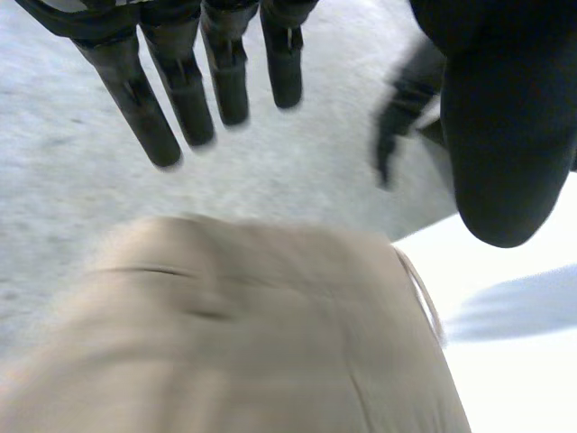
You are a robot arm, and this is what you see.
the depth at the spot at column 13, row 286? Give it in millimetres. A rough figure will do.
That's 533 mm.

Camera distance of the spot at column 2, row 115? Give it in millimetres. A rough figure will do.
It's about 619 mm away.

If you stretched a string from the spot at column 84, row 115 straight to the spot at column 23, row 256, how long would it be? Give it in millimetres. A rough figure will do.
Approximately 307 mm.

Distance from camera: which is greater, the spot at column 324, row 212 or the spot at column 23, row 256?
It would be the spot at column 324, row 212.

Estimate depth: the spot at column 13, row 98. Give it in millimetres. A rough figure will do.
That's 641 mm.

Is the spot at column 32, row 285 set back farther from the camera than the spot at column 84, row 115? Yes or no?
no

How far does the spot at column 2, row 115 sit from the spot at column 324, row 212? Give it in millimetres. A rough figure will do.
Somewhere around 736 mm.

